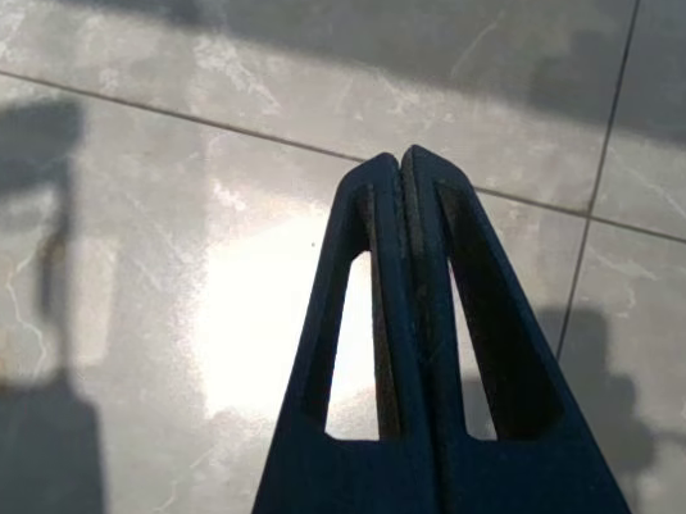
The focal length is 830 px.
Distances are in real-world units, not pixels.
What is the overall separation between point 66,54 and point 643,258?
19.29 inches

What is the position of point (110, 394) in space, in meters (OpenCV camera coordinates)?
(-0.180, 0.107, 0.648)

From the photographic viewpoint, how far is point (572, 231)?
63.3 centimetres

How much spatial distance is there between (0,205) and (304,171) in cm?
25.0

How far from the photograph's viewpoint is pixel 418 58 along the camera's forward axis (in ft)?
2.151

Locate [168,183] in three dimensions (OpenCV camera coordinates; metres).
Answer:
(-0.139, -0.058, 0.660)

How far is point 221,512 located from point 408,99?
350 millimetres

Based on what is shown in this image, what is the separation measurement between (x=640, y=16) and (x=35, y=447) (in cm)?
58.5

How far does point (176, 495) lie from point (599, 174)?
0.407 m

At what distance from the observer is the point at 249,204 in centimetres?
65.4

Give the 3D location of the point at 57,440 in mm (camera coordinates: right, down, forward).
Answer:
(-222, 143, 647)

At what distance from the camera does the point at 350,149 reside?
62.9 centimetres

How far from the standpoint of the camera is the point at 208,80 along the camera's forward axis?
2.183ft

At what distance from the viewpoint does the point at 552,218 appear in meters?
0.635

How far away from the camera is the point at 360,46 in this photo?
0.660 meters

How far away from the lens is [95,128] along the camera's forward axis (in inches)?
26.28

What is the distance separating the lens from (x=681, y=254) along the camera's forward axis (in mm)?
625

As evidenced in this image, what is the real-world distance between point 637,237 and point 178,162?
363 millimetres
